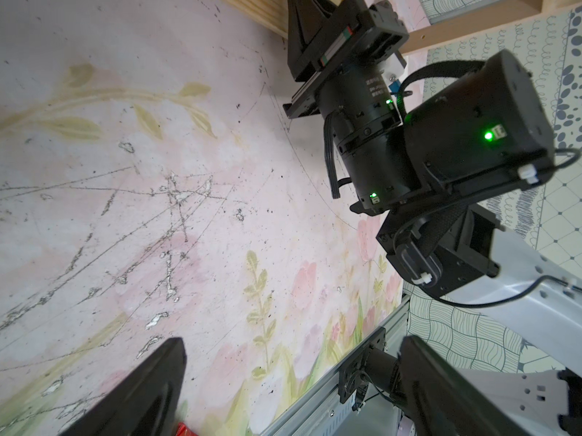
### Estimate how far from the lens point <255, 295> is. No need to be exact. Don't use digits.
twenty-eight centimetres

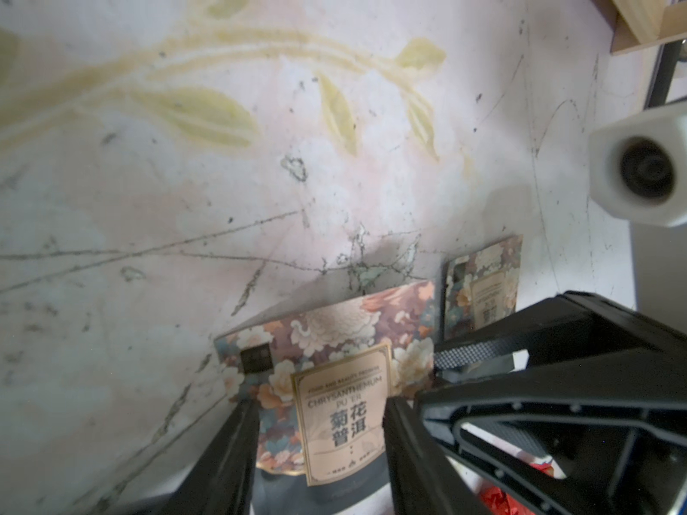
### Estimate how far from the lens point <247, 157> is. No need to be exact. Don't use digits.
eight centimetres

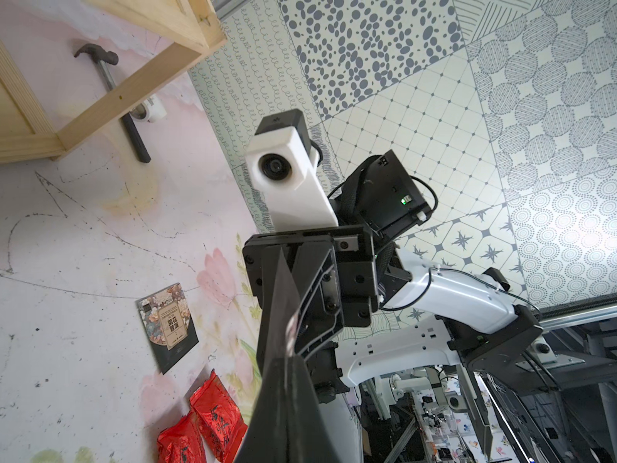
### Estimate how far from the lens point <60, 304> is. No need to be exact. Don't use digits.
twenty-three centimetres

